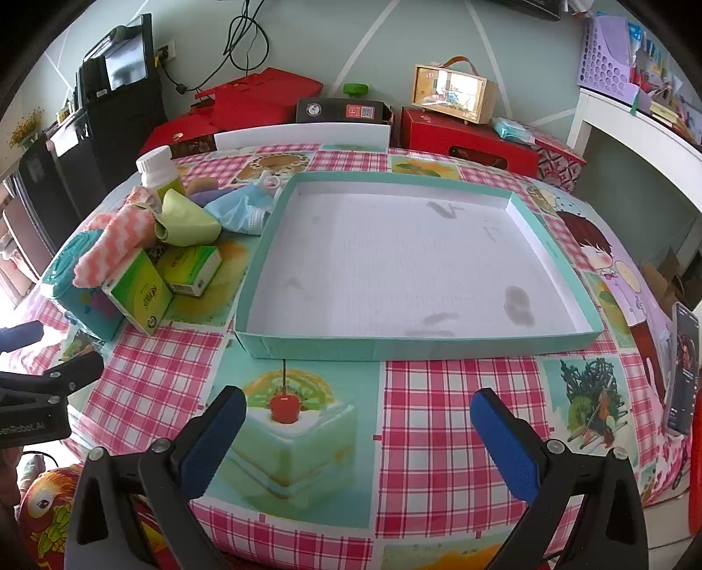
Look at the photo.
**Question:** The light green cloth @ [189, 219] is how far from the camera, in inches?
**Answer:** 9.0 in

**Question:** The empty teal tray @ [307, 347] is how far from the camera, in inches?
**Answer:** 6.5 in

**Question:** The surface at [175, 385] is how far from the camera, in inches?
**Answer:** 6.4 in

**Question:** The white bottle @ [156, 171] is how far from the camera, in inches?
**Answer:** 9.5 in

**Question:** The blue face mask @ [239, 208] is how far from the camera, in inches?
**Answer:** 10.1 in

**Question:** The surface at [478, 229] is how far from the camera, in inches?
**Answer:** 11.1 in

